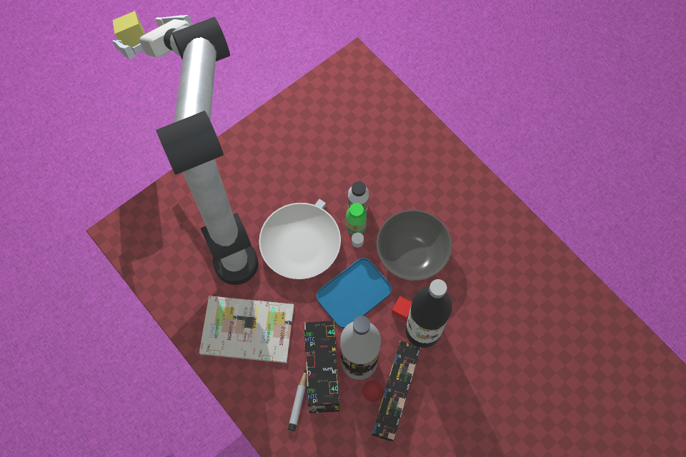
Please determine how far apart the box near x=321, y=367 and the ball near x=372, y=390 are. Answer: approx 0.4 feet
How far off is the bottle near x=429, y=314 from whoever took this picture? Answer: The depth is 5.0 feet.
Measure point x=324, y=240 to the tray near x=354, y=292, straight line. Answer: Straight line: 0.4 feet.
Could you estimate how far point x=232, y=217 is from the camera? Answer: About 5.0 feet from the camera.
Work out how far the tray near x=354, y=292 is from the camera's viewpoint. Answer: That's 5.7 feet.
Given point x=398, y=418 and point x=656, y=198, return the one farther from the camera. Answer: I think point x=656, y=198.
